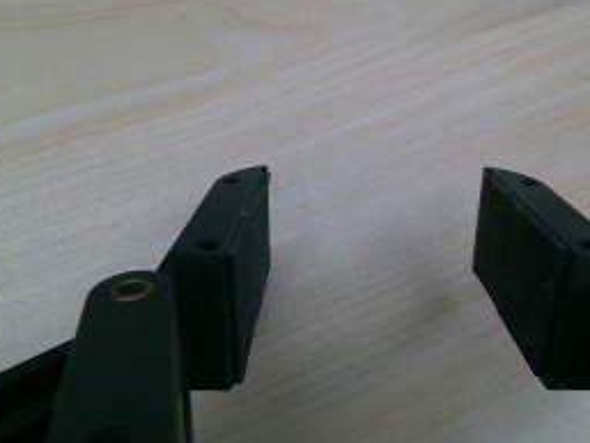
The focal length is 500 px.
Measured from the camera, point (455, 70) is 0.14 meters away.
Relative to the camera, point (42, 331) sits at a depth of 0.11 meters.
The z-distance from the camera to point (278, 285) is 0.12 meters.
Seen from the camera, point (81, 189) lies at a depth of 0.13 meters.
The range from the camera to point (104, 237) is 0.12 meters.
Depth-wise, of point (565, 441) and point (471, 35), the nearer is point (565, 441).
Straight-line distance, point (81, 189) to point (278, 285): 0.05 meters.
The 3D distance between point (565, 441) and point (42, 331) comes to 0.12 meters.
